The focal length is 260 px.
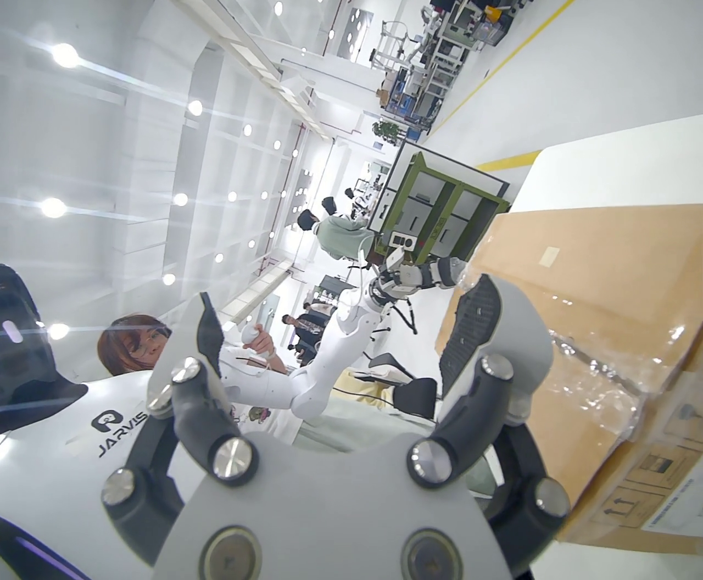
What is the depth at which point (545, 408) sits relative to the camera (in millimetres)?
200

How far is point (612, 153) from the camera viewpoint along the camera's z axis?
410 millimetres

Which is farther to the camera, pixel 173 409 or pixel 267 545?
pixel 173 409

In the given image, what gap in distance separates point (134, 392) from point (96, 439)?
0.08 m

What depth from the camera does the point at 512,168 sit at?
5.648 feet

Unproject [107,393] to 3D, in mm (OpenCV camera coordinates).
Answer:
(-344, 163, 366)

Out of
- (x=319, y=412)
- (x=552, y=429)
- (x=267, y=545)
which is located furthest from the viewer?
(x=319, y=412)

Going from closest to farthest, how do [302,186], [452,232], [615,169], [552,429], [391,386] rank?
1. [552,429]
2. [615,169]
3. [391,386]
4. [452,232]
5. [302,186]

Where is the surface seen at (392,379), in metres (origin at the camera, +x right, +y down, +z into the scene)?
(0.250, 0.498, 1.329)

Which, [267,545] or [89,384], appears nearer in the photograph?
[267,545]

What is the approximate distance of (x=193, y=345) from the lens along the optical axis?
0.09 m

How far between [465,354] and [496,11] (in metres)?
4.28

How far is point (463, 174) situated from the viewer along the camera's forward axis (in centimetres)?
166.9

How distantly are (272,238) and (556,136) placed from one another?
20.650 ft

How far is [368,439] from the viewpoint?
80.5cm

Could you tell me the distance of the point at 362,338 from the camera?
591 mm

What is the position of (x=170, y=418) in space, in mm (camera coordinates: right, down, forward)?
(-50, 39, 74)

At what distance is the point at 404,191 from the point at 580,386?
5.394 feet

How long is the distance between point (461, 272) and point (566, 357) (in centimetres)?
26.4

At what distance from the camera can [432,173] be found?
1.59 meters

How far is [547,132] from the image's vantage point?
4.854 ft

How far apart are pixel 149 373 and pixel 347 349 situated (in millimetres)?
383

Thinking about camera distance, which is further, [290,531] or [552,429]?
[552,429]
